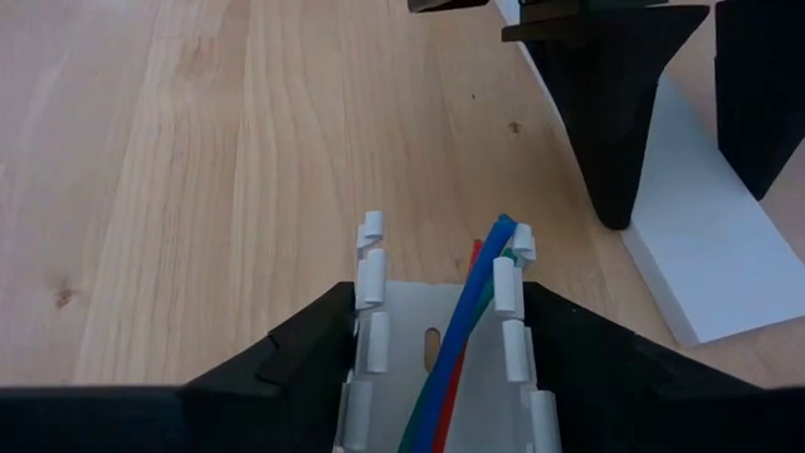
Prompt: Would you say the white strip at 381,321 is left or right of the gripper? Tell me briefly.
Response: Going by the photo, left.

Prompt: If I'm looking through this camera, how far away is the white strip at 381,321? Tell me briefly.
Response: 9.6 cm.

